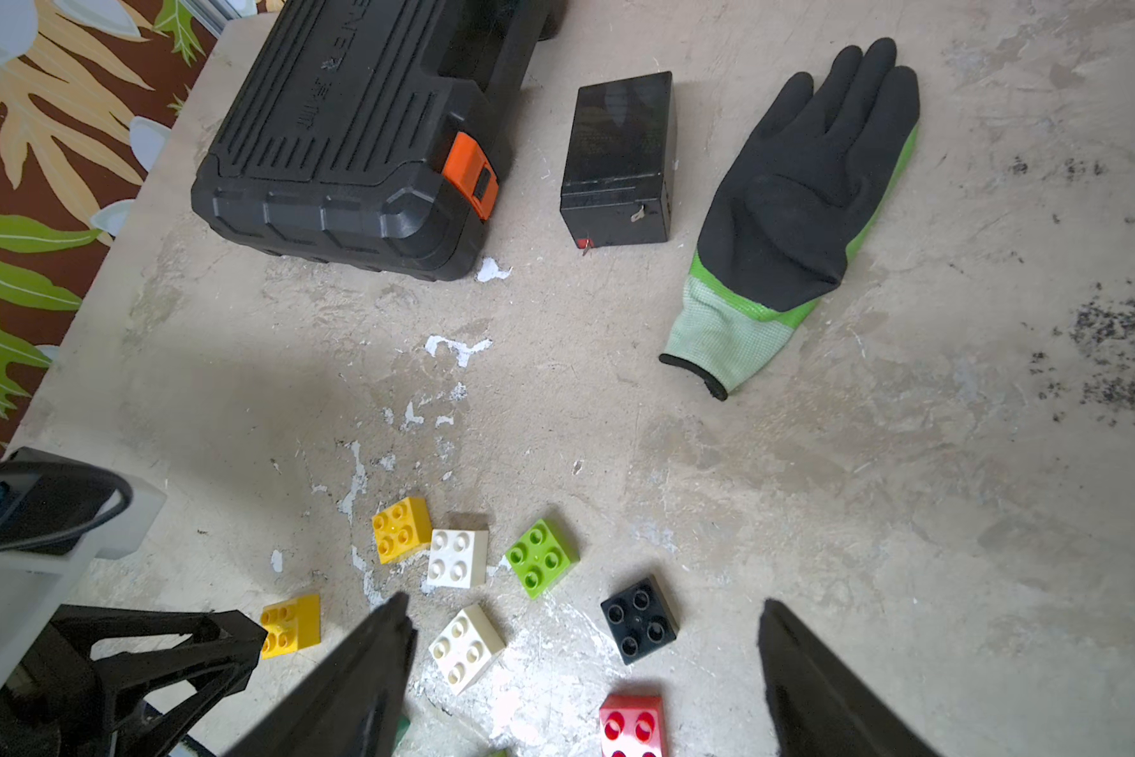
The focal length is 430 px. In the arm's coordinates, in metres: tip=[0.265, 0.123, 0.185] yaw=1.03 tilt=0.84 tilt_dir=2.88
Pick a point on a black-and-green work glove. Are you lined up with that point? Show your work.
Black-and-green work glove: at (819, 163)
Where the gripper would land if it went straight down: (667, 576)
Gap right in the picture: about 0.113 m
Gap up in the picture: about 0.231 m
Picture right, in the arm's axes = (cos(yaw), sin(yaw)) = (cos(1.03), sin(1.03)) = (0.515, 0.857)
Picture up, in the arm's axes = (-sin(yaw), cos(yaw)) = (-0.857, 0.515)
Move = gap right * picture right + gap up * picture up = 0.113 * (0.515, 0.857) + 0.231 * (-0.857, 0.515) = (-0.140, 0.216) m
Goal = tip + move = (0.265, 0.123) + (-0.140, 0.216) = (0.125, 0.339) m
Distance to move = sqrt((-0.140)^2 + 0.216^2) = 0.257 m
Lined up (within 0.02 m)? 0.257 >= 0.02, so no
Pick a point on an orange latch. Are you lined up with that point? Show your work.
Orange latch: at (466, 168)
Where the gripper would land if it went straight down: (667, 576)
Gap right in the picture: about -0.122 m
Gap up in the picture: about 0.258 m
Picture right, in the arm's axes = (cos(yaw), sin(yaw)) = (cos(1.03), sin(1.03)) = (0.515, 0.857)
Picture up, in the arm's axes = (-sin(yaw), cos(yaw)) = (-0.857, 0.515)
Move = gap right * picture right + gap up * picture up = -0.122 * (0.515, 0.857) + 0.258 * (-0.857, 0.515) = (-0.284, 0.028) m
Goal = tip + move = (0.265, 0.123) + (-0.284, 0.028) = (-0.019, 0.151) m
Distance to move = sqrt((-0.284)^2 + 0.028^2) = 0.285 m
Lined up (within 0.02 m)? 0.285 >= 0.02, so no
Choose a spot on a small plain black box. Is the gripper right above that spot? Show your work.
Small plain black box: at (615, 205)
Where the gripper would land if it went straight down: (667, 576)
Gap right in the picture: about -0.015 m
Gap up in the picture: about 0.210 m
Picture right, in the arm's axes = (cos(yaw), sin(yaw)) = (cos(1.03), sin(1.03)) = (0.515, 0.857)
Picture up, in the arm's axes = (-sin(yaw), cos(yaw)) = (-0.857, 0.515)
Move = gap right * picture right + gap up * picture up = -0.015 * (0.515, 0.857) + 0.210 * (-0.857, 0.515) = (-0.188, 0.095) m
Goal = tip + move = (0.265, 0.123) + (-0.188, 0.095) = (0.077, 0.218) m
Distance to move = sqrt((-0.188)^2 + 0.095^2) = 0.211 m
Lined up (within 0.02 m)? 0.211 >= 0.02, so no
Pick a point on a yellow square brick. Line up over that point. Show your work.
Yellow square brick: at (402, 528)
Where the gripper would land if it went straight down: (667, 576)
Gap right in the picture: about -0.175 m
Gap up in the picture: about 0.025 m
Picture right, in the arm's axes = (cos(yaw), sin(yaw)) = (cos(1.03), sin(1.03)) = (0.515, 0.857)
Picture up, in the arm's axes = (-sin(yaw), cos(yaw)) = (-0.857, 0.515)
Move = gap right * picture right + gap up * picture up = -0.175 * (0.515, 0.857) + 0.025 * (-0.857, 0.515) = (-0.112, -0.137) m
Goal = tip + move = (0.265, 0.123) + (-0.112, -0.137) = (0.153, -0.014) m
Distance to move = sqrt((-0.112)^2 + (-0.137)^2) = 0.177 m
Lined up already (within 0.02 m)? 0.177 >= 0.02, so no
